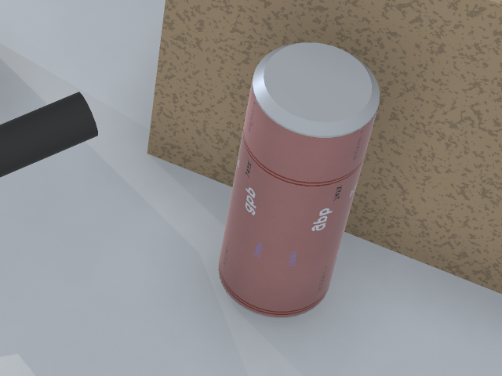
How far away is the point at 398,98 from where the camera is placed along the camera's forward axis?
72.0 cm

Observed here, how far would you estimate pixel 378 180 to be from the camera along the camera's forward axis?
761 millimetres

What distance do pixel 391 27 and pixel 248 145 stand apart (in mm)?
79

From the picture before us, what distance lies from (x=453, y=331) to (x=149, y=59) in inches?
8.61

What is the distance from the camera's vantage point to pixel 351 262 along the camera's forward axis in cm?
78.4

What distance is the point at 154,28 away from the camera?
34.23 inches

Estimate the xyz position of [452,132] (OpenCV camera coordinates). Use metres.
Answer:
(0.089, -0.024, 0.722)

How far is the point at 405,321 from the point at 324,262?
0.198 feet

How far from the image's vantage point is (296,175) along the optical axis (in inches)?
26.61

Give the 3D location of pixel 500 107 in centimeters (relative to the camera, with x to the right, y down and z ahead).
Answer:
(10.6, -3.4, 70.1)

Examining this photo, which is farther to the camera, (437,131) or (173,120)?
(173,120)

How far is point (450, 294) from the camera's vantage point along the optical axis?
0.779 m

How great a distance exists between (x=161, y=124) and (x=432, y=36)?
16.3cm

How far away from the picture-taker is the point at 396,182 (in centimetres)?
75.8

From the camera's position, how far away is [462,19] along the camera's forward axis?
674 millimetres

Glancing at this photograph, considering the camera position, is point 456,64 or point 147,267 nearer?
point 456,64

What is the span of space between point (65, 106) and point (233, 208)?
3.43 inches

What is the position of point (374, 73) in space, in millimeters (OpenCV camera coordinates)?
(54, -50, 715)

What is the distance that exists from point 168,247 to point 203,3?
0.402 ft

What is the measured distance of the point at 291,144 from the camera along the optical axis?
663mm

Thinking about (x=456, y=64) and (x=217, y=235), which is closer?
(x=456, y=64)
